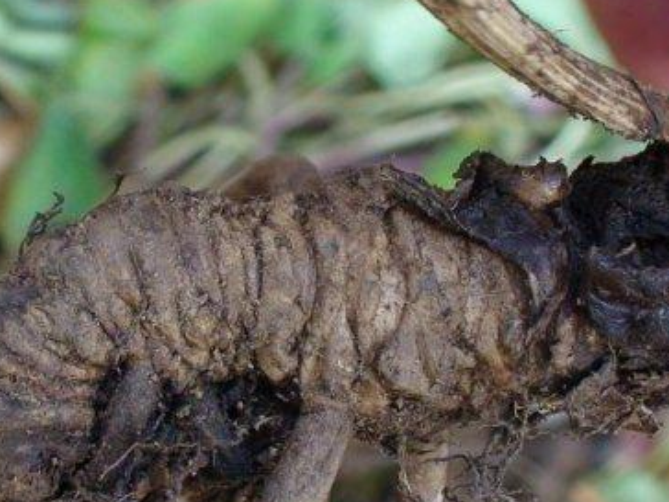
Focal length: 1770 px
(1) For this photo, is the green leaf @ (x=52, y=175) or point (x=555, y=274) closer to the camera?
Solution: Point (x=555, y=274) is closer.
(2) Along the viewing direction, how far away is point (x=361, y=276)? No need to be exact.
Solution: The depth is 7 inches.
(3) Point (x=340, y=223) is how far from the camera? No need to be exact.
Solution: I'd say 7 inches.
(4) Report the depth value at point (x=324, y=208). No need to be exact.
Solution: Depth: 7 inches.
